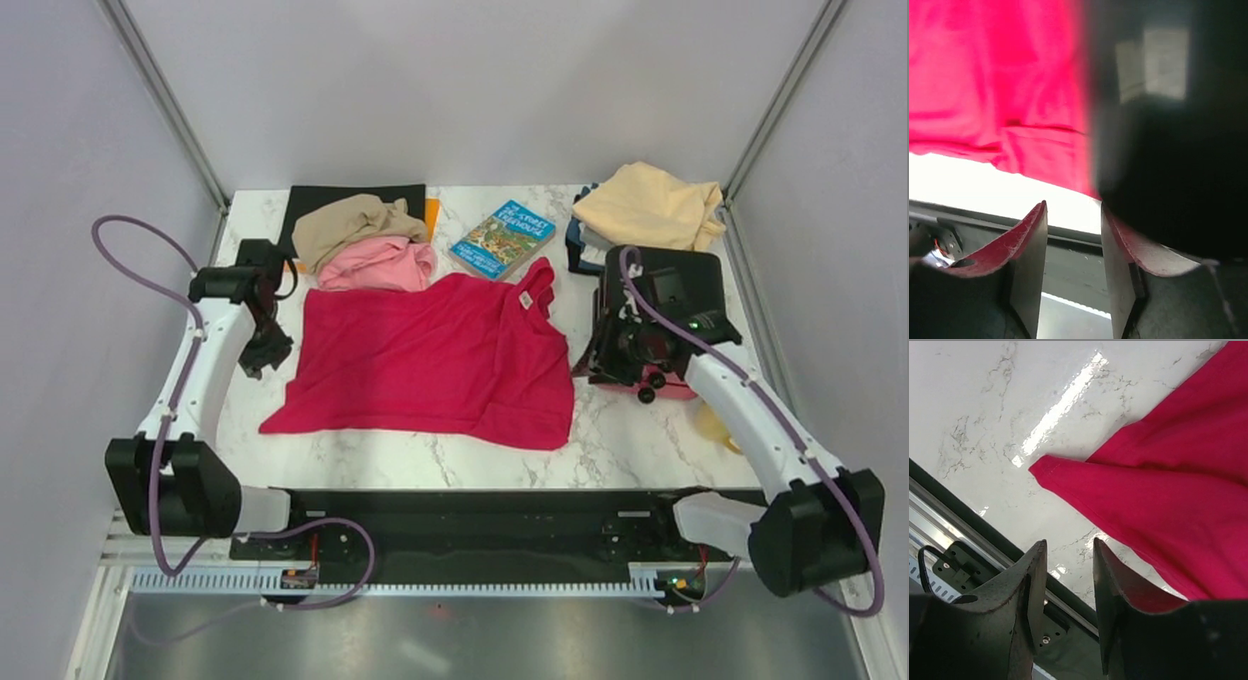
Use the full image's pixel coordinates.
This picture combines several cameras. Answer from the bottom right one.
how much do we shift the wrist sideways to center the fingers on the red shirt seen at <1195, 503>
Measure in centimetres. Maybe 12.6 centimetres right.
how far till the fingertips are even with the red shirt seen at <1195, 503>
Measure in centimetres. About 10.2 centimetres.
